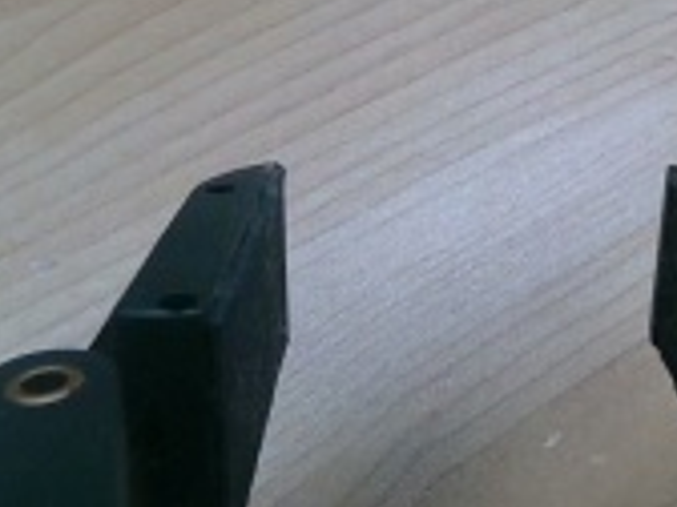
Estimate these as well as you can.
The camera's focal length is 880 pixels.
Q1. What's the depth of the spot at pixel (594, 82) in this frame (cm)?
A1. 16.9 centimeters from the camera.

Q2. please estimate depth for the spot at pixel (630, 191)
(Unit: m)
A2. The camera is 0.157 meters from the spot at pixel (630, 191).

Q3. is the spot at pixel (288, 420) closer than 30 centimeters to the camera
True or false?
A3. true

